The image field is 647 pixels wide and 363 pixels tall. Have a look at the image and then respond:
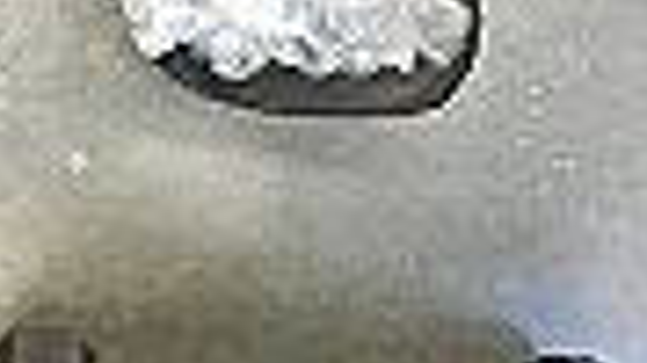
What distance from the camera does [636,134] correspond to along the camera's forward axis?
91.5 cm

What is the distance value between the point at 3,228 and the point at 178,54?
216 millimetres

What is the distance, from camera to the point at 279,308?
0.692 metres

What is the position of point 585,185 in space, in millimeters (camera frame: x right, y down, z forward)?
(352, 5, 877)

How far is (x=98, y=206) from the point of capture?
2.011 ft

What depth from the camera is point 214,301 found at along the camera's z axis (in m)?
0.663

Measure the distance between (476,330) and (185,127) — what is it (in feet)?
1.407

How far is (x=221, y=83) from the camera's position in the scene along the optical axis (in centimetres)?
59.8

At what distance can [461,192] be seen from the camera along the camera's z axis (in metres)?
0.782

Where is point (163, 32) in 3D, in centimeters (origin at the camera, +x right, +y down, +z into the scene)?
(-10.9, -10.2, 44.8)

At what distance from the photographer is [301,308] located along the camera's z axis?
70.2 cm

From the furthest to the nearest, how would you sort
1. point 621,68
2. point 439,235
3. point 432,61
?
point 621,68, point 439,235, point 432,61

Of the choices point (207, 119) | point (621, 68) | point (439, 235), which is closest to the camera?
point (207, 119)

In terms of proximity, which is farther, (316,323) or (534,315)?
(534,315)

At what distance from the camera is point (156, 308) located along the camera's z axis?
641 mm

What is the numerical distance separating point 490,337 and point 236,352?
326mm

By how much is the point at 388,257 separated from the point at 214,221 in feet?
0.674

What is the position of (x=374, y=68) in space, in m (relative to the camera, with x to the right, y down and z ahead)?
(0.039, -0.086, 0.498)

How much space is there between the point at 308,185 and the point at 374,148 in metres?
0.087

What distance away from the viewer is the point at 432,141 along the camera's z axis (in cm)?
75.9

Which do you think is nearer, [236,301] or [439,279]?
[236,301]

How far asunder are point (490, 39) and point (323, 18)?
0.379 meters
